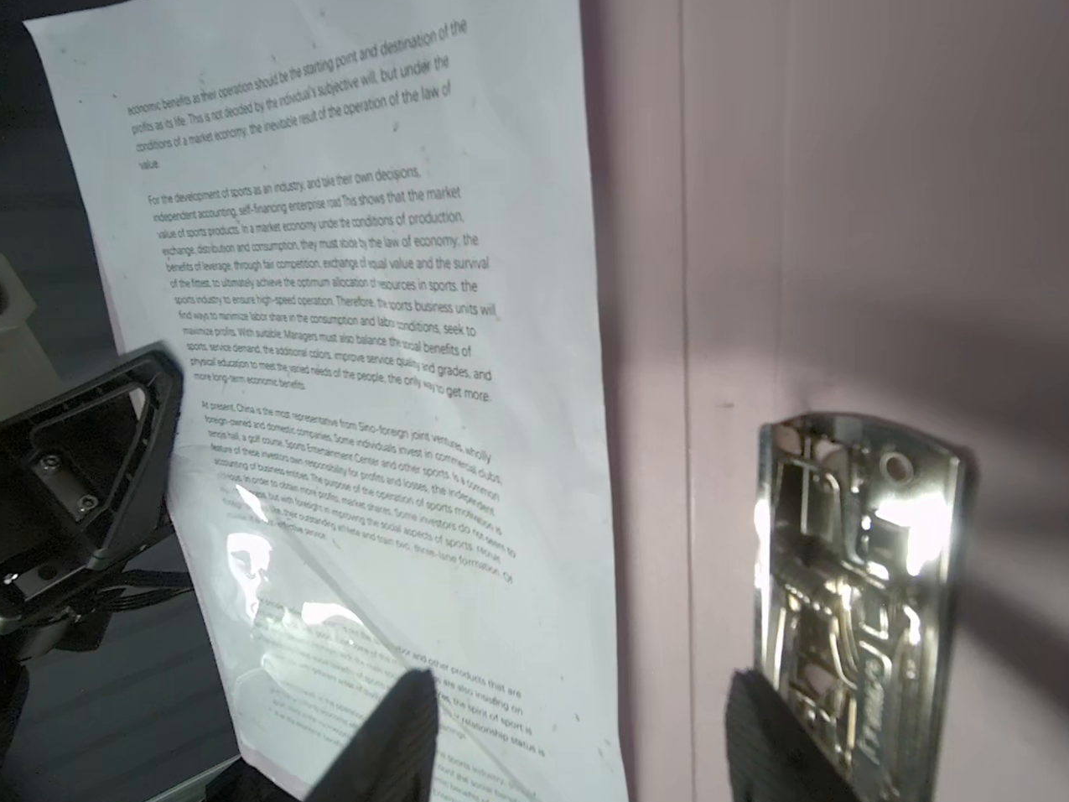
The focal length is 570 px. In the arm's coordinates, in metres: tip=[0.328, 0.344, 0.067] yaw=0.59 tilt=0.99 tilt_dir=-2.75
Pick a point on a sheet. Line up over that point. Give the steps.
Sheet: pixel (324, 113)
Spot straight below the gripper: (756, 596)
Gap right in the picture ~ -0.115 m
Gap up in the picture ~ 0.095 m
Picture right, in the arm's axes = (cos(yaw), sin(yaw)) = (cos(0.59), sin(0.59)) = (0.831, 0.556)
Picture up, in the arm's axes = (-sin(yaw), cos(yaw)) = (-0.556, 0.831)
Move = gap right * picture right + gap up * picture up = -0.115 * (0.831, 0.556) + 0.095 * (-0.556, 0.831) = (-0.148, 0.015) m
New position = tip + move = (0.328, 0.344) + (-0.148, 0.015) = (0.180, 0.359) m
Length of the move = sqrt((-0.148)**2 + 0.015**2) = 0.149 m
Lined up before the move (within 0.02 m)? 0.149 >= 0.02, so no
